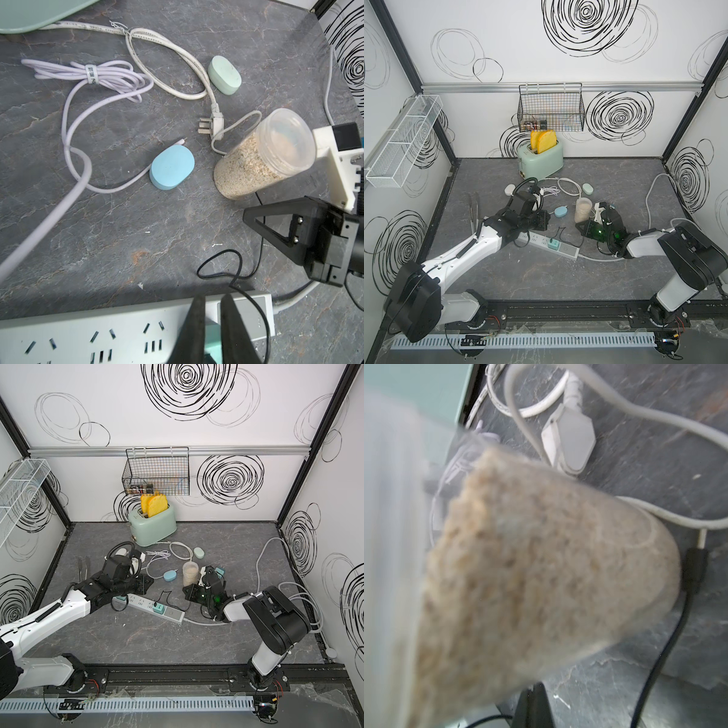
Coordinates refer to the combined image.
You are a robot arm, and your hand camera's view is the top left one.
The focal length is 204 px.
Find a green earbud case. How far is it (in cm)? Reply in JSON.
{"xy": [224, 75], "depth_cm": 32.9}
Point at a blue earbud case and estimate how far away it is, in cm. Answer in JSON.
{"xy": [172, 166], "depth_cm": 24.7}
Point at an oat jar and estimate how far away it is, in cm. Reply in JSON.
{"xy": [263, 157], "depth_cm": 21.1}
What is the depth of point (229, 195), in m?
0.287
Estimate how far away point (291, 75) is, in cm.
45.8
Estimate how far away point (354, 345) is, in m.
0.327
